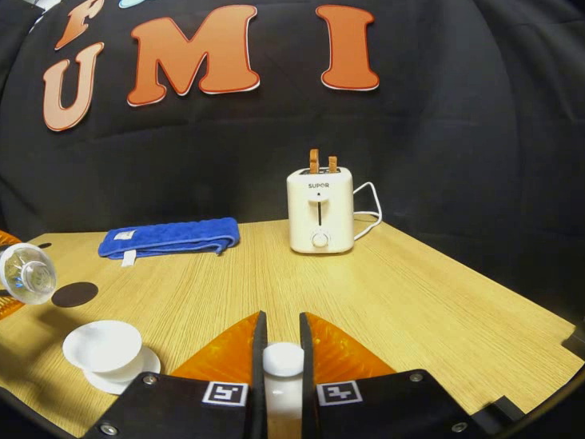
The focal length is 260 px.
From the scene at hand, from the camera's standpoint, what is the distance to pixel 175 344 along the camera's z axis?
24.0 centimetres

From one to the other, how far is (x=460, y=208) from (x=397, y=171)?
0.224 meters

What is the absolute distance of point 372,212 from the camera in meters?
0.714

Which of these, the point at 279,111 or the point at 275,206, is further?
the point at 275,206

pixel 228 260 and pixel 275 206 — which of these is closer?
pixel 228 260

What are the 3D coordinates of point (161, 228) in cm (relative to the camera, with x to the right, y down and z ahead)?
(-33.6, 3.0, 59.7)

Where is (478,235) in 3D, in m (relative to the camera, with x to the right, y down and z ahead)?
(0.521, 0.061, 0.581)

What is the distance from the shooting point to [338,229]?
18.34 inches

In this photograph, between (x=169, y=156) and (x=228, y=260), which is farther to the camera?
(x=169, y=156)

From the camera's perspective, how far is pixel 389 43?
52.6cm

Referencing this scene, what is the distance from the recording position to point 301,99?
0.599 meters

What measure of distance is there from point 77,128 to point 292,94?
2.200ft

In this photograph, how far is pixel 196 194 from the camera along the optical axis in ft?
2.185

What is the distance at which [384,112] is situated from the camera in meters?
0.621

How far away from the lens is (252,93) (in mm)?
581

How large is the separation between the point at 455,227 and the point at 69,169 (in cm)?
119.4

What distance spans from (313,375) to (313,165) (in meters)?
0.494
